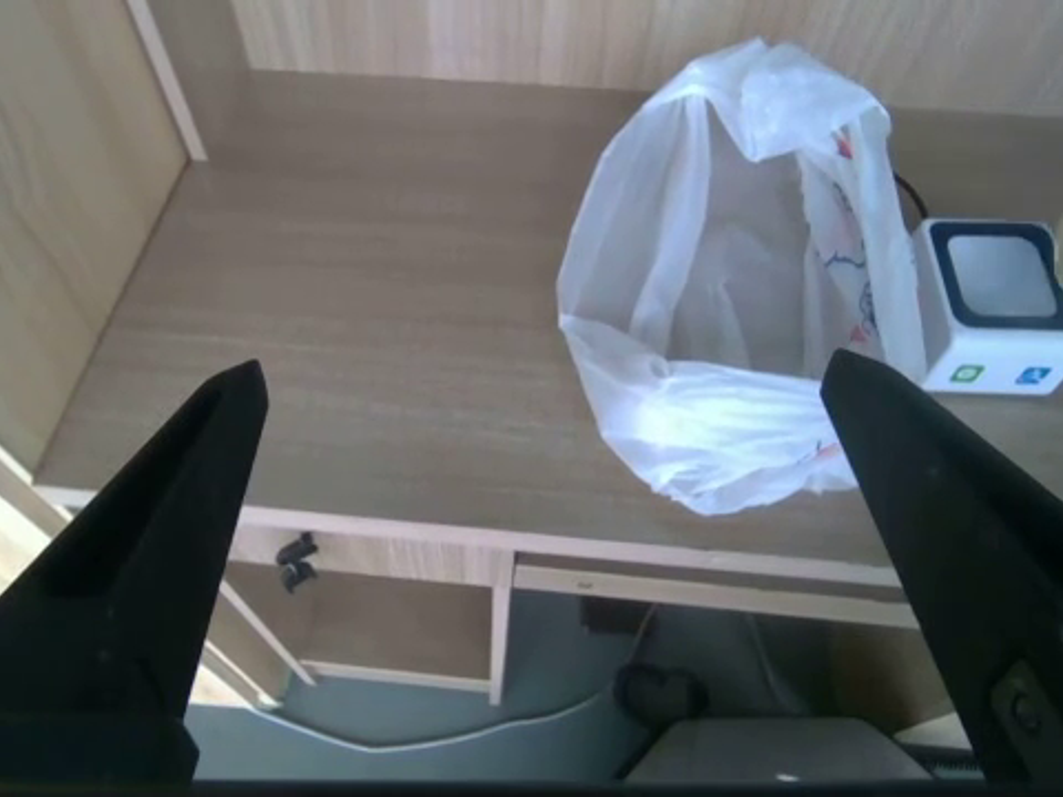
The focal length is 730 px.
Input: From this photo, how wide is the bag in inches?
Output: 9 inches
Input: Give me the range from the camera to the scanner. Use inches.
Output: 19 inches
